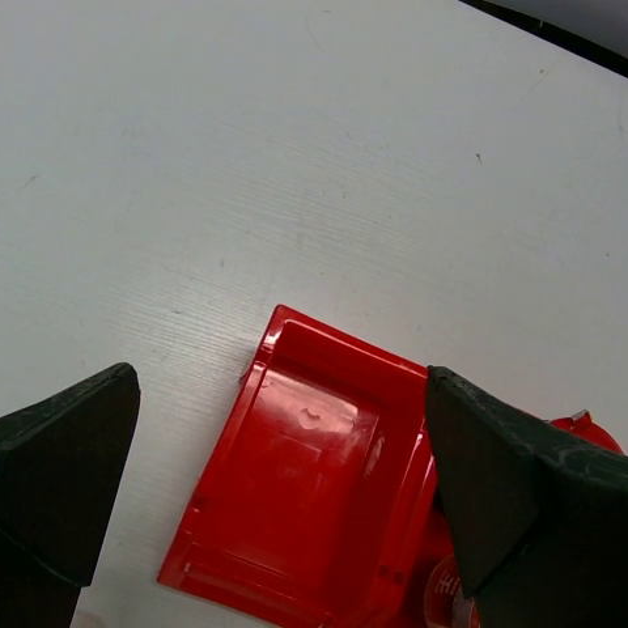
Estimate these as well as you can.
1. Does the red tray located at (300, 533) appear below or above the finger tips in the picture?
In the picture, the red tray located at (300, 533) is below the finger tips.
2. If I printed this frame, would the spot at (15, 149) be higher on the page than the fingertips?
Yes.
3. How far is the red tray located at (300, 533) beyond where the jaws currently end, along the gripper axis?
Roughly 28 mm ahead of the tips.
